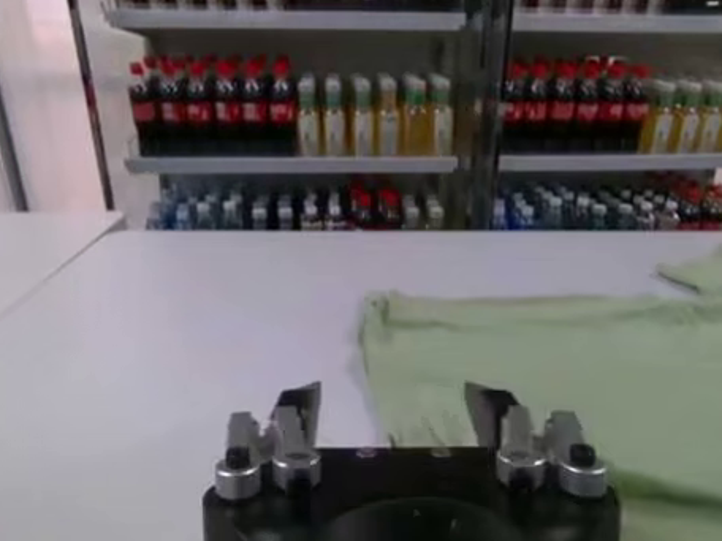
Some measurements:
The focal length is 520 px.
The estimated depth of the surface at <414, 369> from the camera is 39 centimeters.
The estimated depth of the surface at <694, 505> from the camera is 28 centimeters.
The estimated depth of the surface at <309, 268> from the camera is 56 centimeters.
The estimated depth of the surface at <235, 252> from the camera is 60 centimeters.
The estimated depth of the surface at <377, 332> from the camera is 43 centimeters.
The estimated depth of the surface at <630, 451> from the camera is 31 centimeters.
